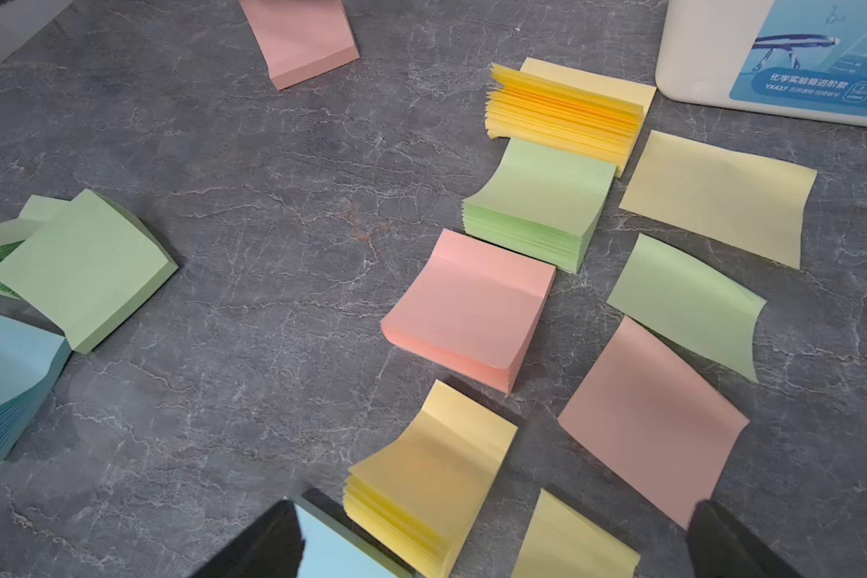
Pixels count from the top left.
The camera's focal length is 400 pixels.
Relative to the gripper, how far over to the left or right is the pink page near (648, 417)?
=> 8.0 cm to the right
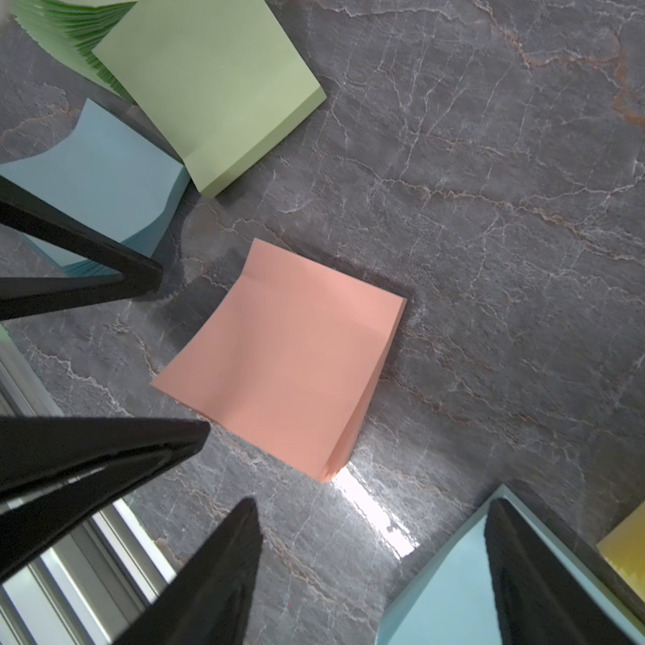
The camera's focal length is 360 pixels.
Relative to the gripper, how far over to the left or right is the green page near (208, 63)?
=> 8.0 cm to the left
